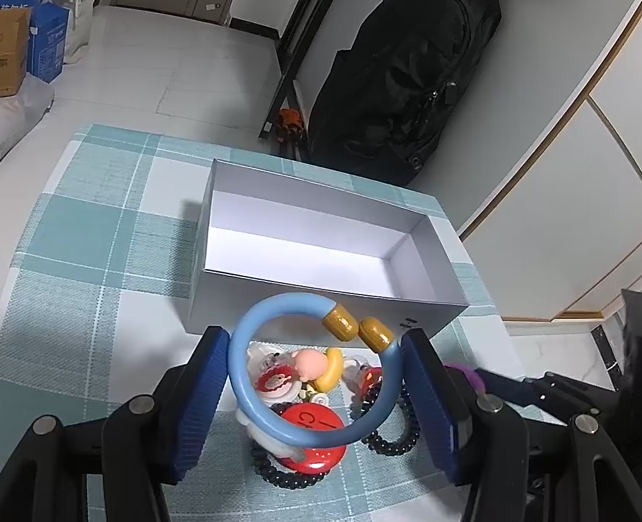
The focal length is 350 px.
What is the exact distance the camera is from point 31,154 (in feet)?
2.246

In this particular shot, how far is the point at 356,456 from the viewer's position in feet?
0.635

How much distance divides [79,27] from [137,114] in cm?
57.4

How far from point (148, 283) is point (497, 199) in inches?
19.09

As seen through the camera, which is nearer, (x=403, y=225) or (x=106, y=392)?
(x=106, y=392)

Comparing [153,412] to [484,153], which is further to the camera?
[484,153]

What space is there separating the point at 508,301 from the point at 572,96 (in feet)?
1.929

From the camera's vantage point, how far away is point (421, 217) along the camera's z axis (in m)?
0.293

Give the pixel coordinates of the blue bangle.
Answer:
(309, 369)

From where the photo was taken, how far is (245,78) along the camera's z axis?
1.479 metres

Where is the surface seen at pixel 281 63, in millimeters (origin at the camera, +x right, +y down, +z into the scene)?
(-226, -1135, 1788)

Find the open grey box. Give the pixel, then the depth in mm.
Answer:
[305, 240], 290 mm

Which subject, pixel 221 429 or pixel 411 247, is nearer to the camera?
pixel 221 429

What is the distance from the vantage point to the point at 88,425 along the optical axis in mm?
64

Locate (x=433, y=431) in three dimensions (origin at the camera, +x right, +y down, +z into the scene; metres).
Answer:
(0.028, 0.043, 0.077)

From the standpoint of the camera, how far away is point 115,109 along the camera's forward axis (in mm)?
949

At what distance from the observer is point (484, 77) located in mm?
480

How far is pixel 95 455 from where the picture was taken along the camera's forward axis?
0.057 metres

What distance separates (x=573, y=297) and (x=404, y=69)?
0.964 m
